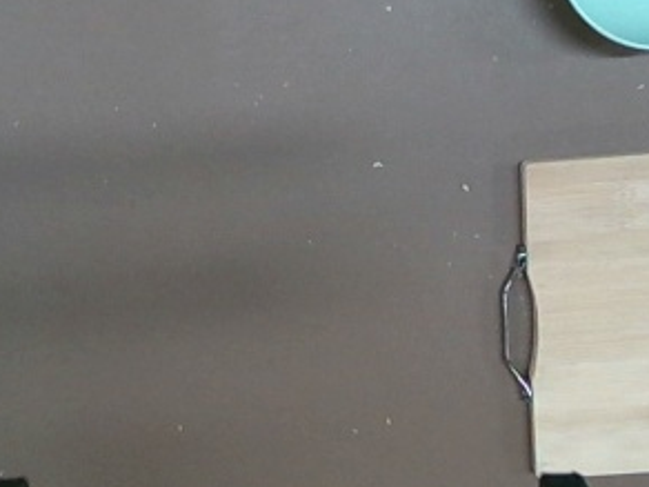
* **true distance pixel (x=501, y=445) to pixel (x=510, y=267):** 13.8 cm.
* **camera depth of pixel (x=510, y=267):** 61.8 cm.
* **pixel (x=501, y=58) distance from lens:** 58.2 cm.
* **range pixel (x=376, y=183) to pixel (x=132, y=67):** 18.9 cm.
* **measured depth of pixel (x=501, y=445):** 65.2 cm.
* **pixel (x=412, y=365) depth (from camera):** 64.0 cm.
